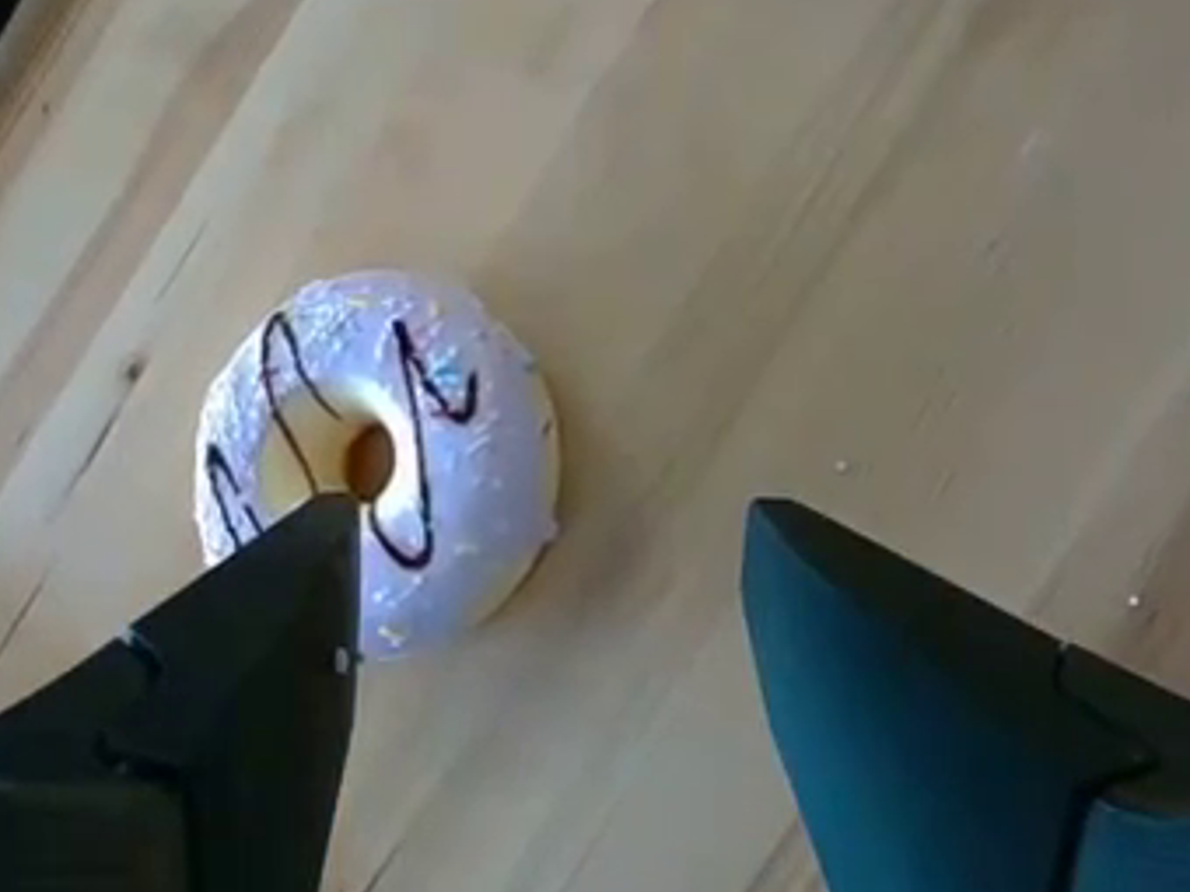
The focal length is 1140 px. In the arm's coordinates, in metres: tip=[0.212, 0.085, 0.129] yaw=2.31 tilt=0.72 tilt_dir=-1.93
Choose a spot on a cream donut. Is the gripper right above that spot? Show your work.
Cream donut: pixel (386, 355)
Spot straight below the gripper: (771, 627)
Gap right in the image ≈ -0.072 m
Gap up in the image ≈ 0.056 m
Image right, in the arm's axes = (cos(yaw), sin(yaw)) = (cos(2.31), sin(2.31)) = (-0.674, 0.739)
Image up, in the arm's axes = (-sin(yaw), cos(yaw)) = (-0.739, -0.674)
Move = gap right × image right + gap up × image up = -0.072 × (-0.674, 0.739) + 0.056 × (-0.739, -0.674) = (0.007, -0.091) m
New position = tip + move = (0.212, 0.085) + (0.007, -0.091) = (0.219, -0.006) m
Length of the move = √(0.007² + (-0.091)²) = 0.091 m
Lined up (within 0.02 m)? 0.091 ≥ 0.02, so no
